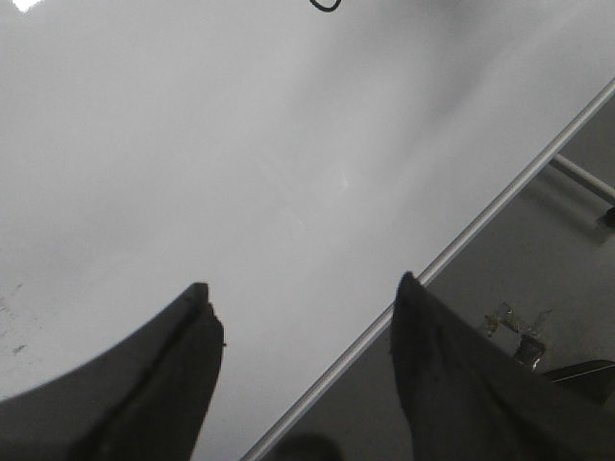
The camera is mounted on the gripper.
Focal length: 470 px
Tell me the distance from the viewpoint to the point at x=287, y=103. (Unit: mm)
333 mm
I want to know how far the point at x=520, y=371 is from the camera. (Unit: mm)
79 mm
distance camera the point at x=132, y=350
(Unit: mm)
84 mm
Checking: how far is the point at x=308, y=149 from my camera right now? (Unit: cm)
35.3 cm
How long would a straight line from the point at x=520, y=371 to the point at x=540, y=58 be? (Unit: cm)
44.6 cm
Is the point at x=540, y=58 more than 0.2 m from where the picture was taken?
yes
